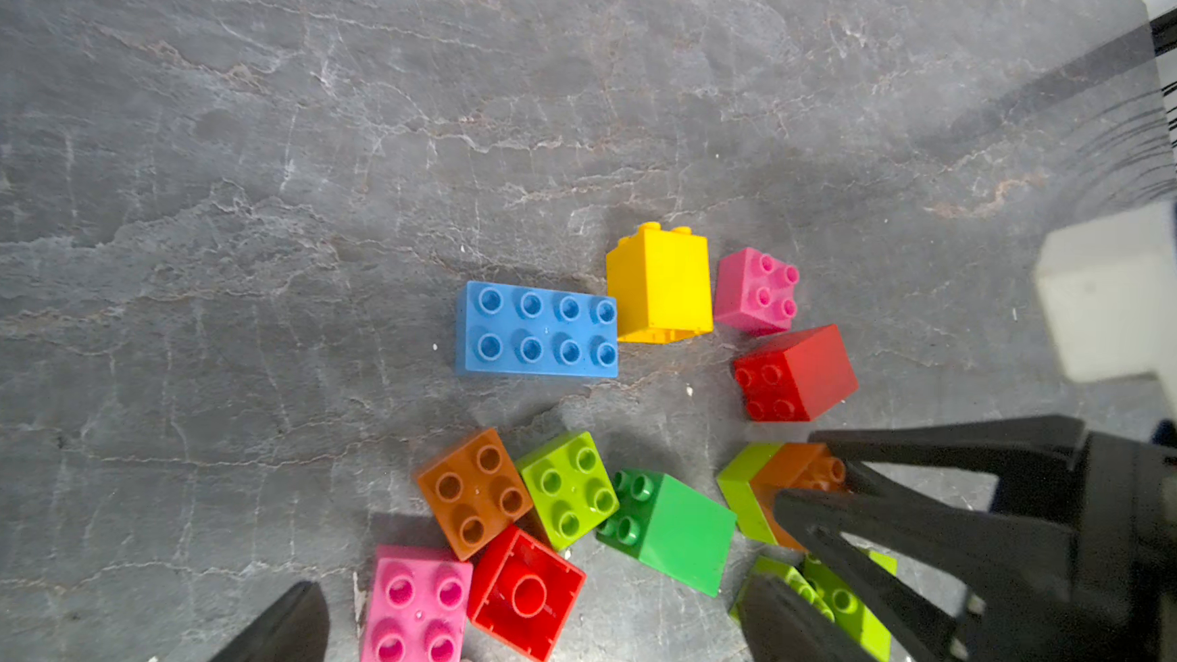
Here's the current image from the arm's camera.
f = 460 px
Q: How far does the blue eight-stud brick at 536,330 lie from the point of view of this shot?
A. 9.8 in
B. 6.9 in
C. 14.0 in
A: B
Q: Seen from the camera, which is farther off, the loose lego or the pink square plastic brick at 415,608?
A. the pink square plastic brick
B. the loose lego
A: B
Q: From where this photo was taken, how far away is the grey stone-look tabletop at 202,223?
A. 1.8 in
B. 11.2 in
C. 6.1 in
D. 3.4 in
A: C
Q: Along the viewing direction, how far away is the red brick at 527,595?
A. 23.7 in
B. 12.2 in
C. 45.7 in
D. 6.3 in
A: D
Q: I need the width of the loose lego.
A. 1.8 in
B. 1.2 in
A: B
Q: Measure the width of the red brick at 527,595 from the image.
A. 12.5 in
B. 1.4 in
C. 3.0 in
D. 6.1 in
A: B
